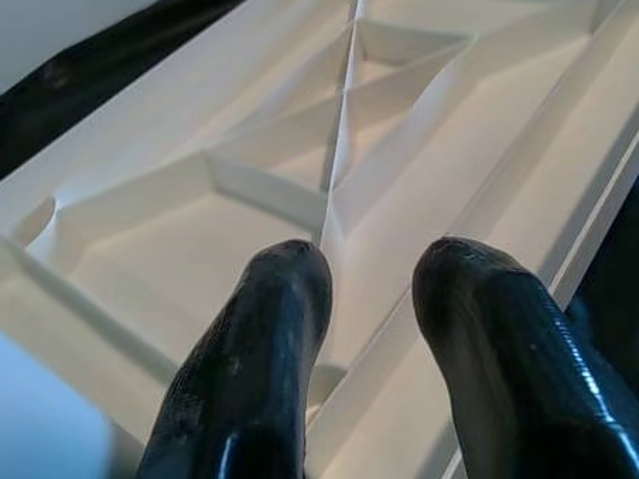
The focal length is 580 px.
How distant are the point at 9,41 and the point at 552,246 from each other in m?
0.557

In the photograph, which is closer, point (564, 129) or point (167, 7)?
point (564, 129)

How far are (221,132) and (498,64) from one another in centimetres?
15.5

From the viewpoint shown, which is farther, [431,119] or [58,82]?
[58,82]

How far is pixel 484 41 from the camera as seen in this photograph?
0.275 metres

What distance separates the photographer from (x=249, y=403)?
0.062 metres

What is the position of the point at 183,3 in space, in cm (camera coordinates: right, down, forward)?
(-12.8, -22.1, 52.8)

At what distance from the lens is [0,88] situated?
56.4 centimetres

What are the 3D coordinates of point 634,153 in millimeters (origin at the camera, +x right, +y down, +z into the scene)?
(124, -34, 223)

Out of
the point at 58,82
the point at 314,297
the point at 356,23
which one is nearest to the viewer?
the point at 314,297

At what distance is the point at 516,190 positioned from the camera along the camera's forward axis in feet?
0.737

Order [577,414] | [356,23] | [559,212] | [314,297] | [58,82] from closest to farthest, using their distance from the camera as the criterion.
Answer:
[577,414] → [314,297] → [559,212] → [356,23] → [58,82]

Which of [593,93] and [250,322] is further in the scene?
[593,93]

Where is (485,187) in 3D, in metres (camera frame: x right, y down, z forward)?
(0.064, -0.020, 0.221)

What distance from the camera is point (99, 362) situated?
0.720 ft

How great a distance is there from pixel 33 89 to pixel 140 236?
1.114 feet

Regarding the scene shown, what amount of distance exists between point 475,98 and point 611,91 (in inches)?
2.31

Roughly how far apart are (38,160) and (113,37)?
0.895 ft

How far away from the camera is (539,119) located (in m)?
0.232

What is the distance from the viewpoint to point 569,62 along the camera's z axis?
0.862 ft

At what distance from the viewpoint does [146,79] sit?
0.366m

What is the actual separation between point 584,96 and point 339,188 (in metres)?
0.116

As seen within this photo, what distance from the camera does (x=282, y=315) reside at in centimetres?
7.5
